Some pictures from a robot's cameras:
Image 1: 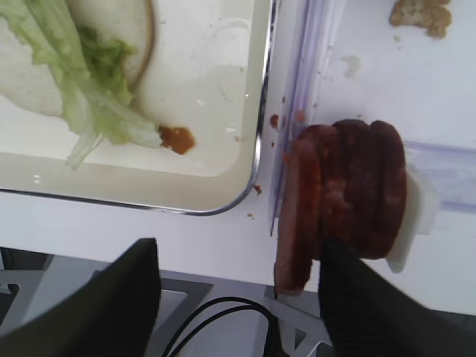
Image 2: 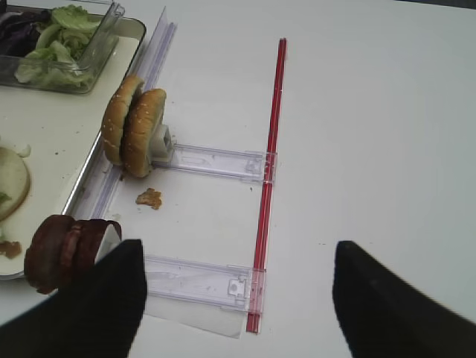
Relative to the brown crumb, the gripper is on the right.
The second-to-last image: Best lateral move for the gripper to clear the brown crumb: left.
